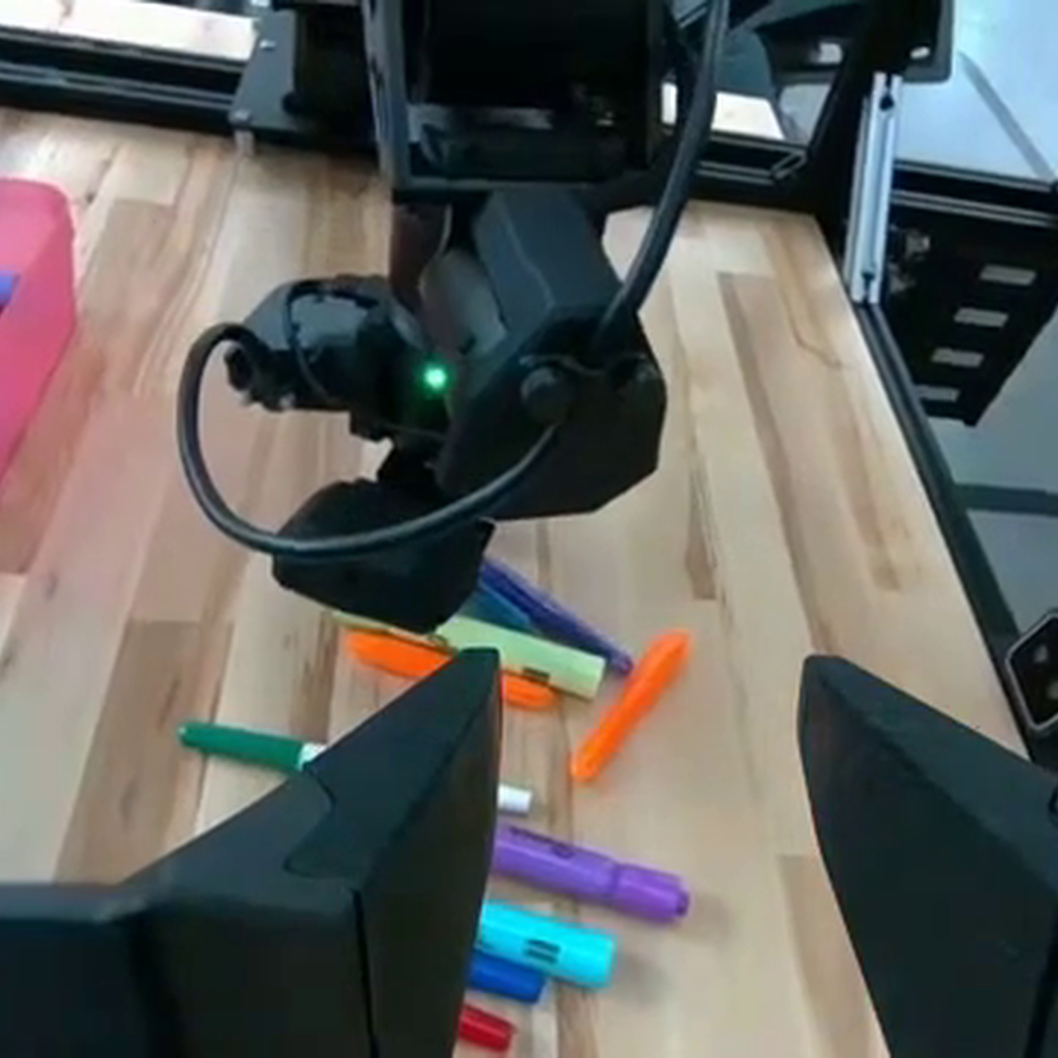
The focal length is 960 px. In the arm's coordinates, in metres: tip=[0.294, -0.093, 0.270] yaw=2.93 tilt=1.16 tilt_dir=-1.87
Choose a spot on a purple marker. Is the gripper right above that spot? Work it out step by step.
Purple marker: at (533, 856)
Going straight down, the gripper lands: below the picture
Gap right in the picture: about 0.020 m
Gap up in the picture: about 0.106 m
Picture right, in the arm's axes = (cos(yaw), sin(yaw)) = (cos(2.93), sin(2.93)) = (-0.978, 0.210)
Picture up, in the arm's axes = (-sin(yaw), cos(yaw)) = (-0.210, -0.978)
Move = gap right * picture right + gap up * picture up = 0.020 * (-0.978, 0.210) + 0.106 * (-0.210, -0.978) = (-0.042, -0.099) m
Goal = tip + move = (0.294, -0.093) + (-0.042, -0.099) = (0.252, -0.192) m
Distance to move = sqrt((-0.042)^2 + (-0.099)^2) = 0.108 m
Lined up (within 0.02 m)? 0.108 >= 0.02, so no
